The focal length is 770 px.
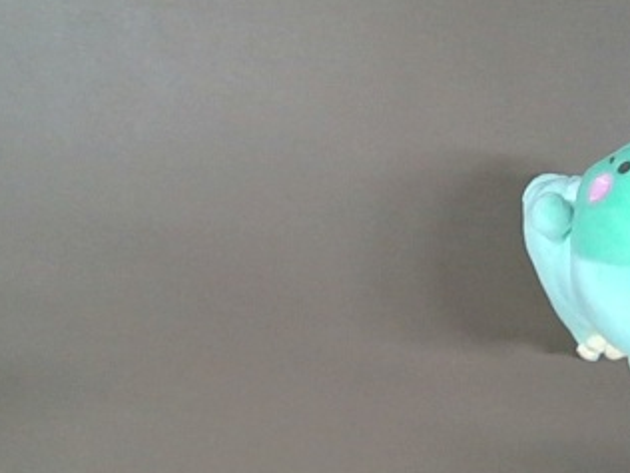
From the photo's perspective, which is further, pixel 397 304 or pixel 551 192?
pixel 397 304

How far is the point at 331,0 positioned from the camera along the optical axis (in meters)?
0.55

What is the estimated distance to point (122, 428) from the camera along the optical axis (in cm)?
60.0

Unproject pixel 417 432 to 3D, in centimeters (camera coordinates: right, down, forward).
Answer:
(7.7, 14.7, 57.3)

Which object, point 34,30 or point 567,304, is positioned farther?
point 34,30

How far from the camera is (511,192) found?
1.803 feet

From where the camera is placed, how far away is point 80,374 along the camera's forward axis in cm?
60.0

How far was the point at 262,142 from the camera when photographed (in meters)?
0.57

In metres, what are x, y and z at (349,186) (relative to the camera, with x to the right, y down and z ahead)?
(0.026, -0.036, 0.563)

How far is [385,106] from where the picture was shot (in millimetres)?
555

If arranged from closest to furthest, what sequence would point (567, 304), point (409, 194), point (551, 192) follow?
point (551, 192), point (567, 304), point (409, 194)

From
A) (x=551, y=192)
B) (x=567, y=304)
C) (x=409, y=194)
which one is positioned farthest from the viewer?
(x=409, y=194)

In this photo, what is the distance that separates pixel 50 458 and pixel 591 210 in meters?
0.45

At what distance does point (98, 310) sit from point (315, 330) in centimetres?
16.7

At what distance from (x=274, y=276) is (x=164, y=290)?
0.277 feet

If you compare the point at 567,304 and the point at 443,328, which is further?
the point at 443,328

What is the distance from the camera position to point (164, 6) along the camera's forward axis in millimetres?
567

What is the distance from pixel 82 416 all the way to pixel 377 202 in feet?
0.93

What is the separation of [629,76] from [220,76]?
0.29m

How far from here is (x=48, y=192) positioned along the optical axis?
1.935ft

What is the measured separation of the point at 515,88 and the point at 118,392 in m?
0.37

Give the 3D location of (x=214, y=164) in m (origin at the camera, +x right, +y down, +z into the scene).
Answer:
(-0.073, -0.052, 0.573)

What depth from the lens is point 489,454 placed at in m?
0.57
